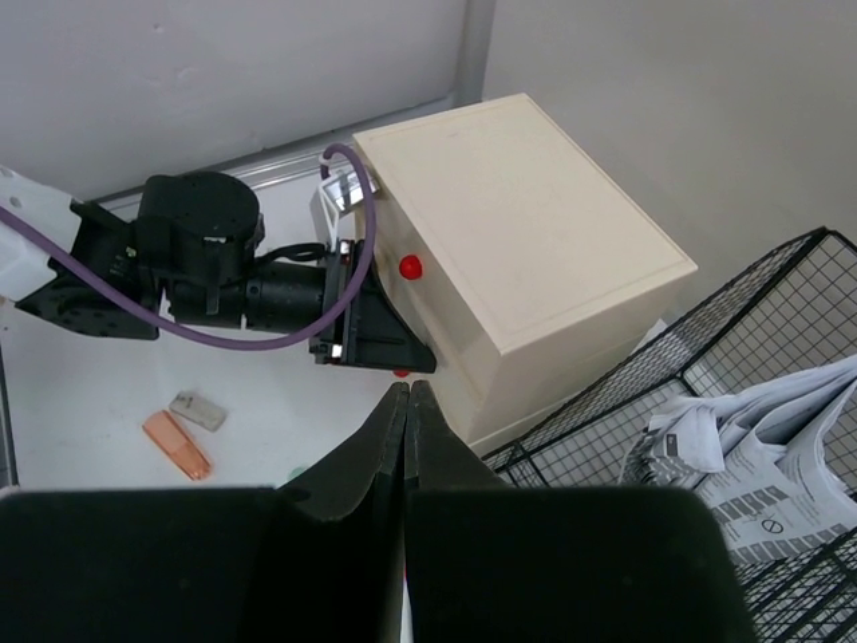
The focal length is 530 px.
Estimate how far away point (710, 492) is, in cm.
31.4
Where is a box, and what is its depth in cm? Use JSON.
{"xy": [549, 273], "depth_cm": 35.9}
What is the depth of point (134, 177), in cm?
76.5
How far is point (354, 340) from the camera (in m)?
0.40
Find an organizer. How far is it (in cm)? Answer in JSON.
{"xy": [784, 318], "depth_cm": 49.0}
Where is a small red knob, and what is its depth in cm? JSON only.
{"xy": [409, 267], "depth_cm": 39.4}
